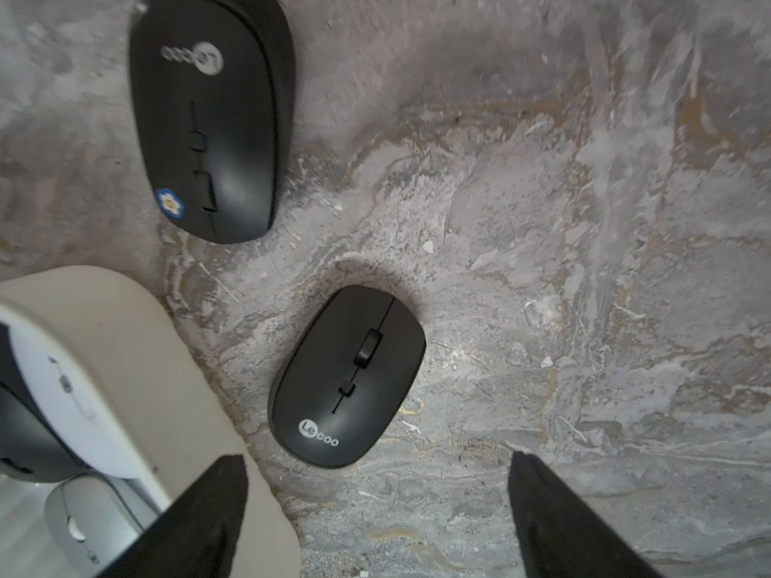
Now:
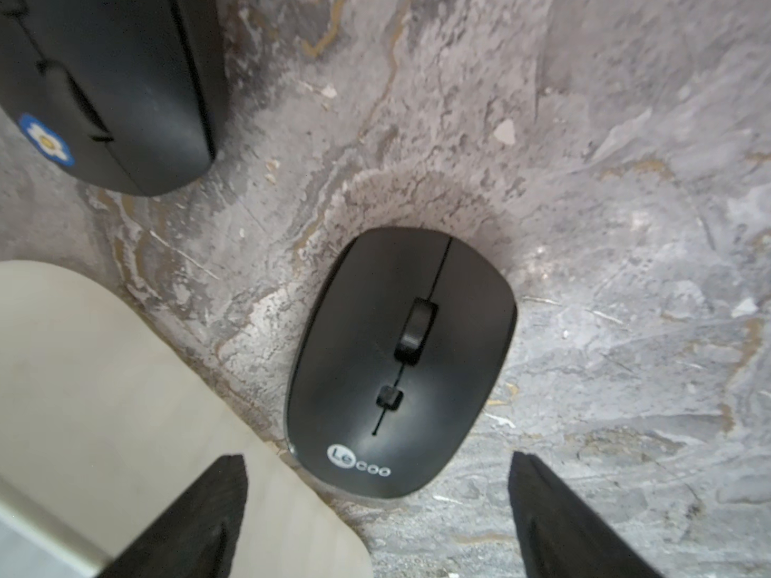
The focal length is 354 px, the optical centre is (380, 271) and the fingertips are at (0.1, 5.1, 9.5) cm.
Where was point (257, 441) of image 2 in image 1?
[234, 432]
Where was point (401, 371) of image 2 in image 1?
[356, 372]
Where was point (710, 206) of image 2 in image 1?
[526, 302]
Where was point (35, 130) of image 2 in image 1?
[165, 196]
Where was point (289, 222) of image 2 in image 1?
[297, 272]
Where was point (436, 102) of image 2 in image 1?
[395, 224]
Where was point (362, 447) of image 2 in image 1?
[324, 421]
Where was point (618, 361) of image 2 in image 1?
[483, 389]
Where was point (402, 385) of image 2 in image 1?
[355, 381]
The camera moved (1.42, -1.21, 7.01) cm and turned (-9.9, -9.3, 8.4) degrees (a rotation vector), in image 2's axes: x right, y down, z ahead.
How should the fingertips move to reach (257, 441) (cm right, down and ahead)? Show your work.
Match in image 1: (234, 432)
Lens distortion: small
Corrected for the turn = (234, 432) rotated by (9.9, 9.3, -8.4) degrees = (322, 371)
Shift in y = 371 - 441 = -70 px
Pixels from centre = 371 - 271 = 100 px
Depth = (focal length × move down - pixels from centre × move ahead) / shift = (354 × (-1.21) - 100 × 7.01) / (-70) = (-428.34 - 701) / (-70) = -1129.34 / (-70) = 16.1 cm
Right of the camera ≈ -5.6 cm
Down from the camera ≈ 7.2 cm
From the fingertips = (right, down, depth) - fingertips = (-5.6, 7.2, 16.1) - (0.1, 5.1, 9.5) = (-5.7, 2.1, 6.6) cm
If I closed now, would that point be between the fingertips? no
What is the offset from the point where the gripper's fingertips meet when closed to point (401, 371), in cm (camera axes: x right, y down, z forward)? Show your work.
Match in image 1: (356, 372)
Lens distortion: small
Corrected for the turn = (356, 372) rotated by (9.9, 9.3, -8.4) degrees = (424, 307)
Shift in y = 307 - 371 = -64 px
Pixels from centre = 307 - 271 = 36 px
Depth = (focal length × move down - pixels from centre × move ahead) / shift = (354 × (-1.21) - 36 × 7.01) / (-64) = (-428.34 - 252.36) / (-64) = -680.7 / (-64) = 10.6 cm
Right of the camera ≈ 0.6 cm
Down from the camera ≈ 2.8 cm
From the fingertips = (right, down, depth) - fingertips = (0.6, 2.8, 10.6) - (0.1, 5.1, 9.5) = (0.5, -2.3, 1.1) cm
If I closed now, would that point be between the fingertips? no
